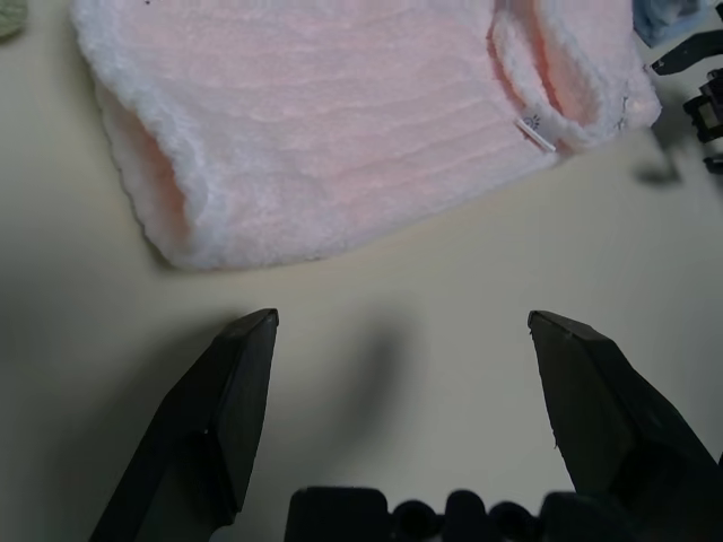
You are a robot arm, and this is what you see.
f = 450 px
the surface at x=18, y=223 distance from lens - 12.4 centimeters
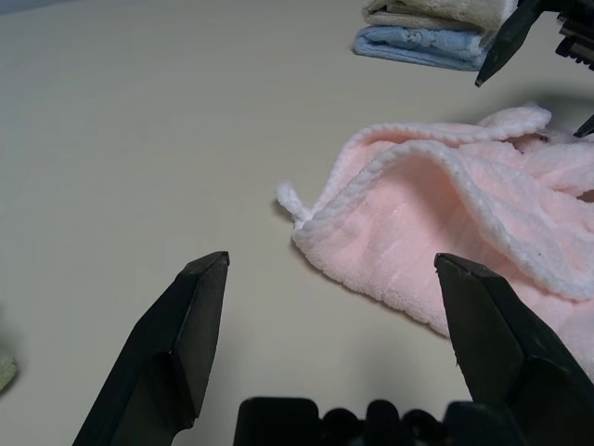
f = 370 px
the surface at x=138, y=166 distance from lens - 31.4 centimeters
